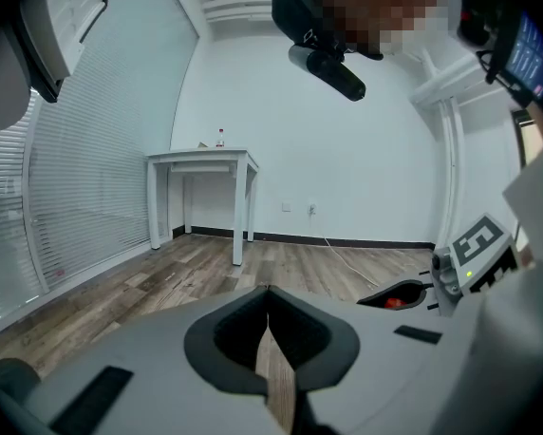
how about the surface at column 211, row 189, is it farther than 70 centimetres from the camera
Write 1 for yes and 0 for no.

1

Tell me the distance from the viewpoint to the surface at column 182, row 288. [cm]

59.8 centimetres.

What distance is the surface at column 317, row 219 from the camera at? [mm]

1406 millimetres.

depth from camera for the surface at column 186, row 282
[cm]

64.7 centimetres.

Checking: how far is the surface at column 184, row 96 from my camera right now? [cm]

98.9 centimetres.

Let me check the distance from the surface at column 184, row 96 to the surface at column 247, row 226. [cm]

145.9 centimetres.

